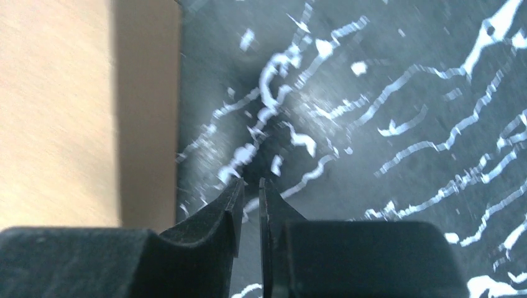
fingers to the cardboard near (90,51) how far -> Something like 10.7cm.
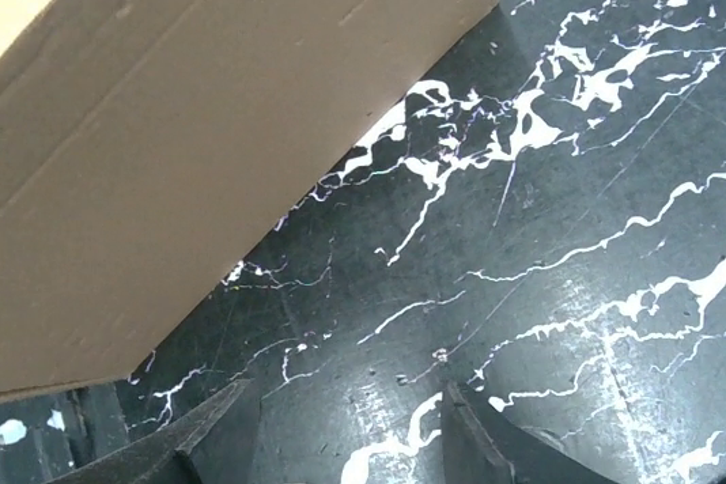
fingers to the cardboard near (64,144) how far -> Something like 9.2cm.
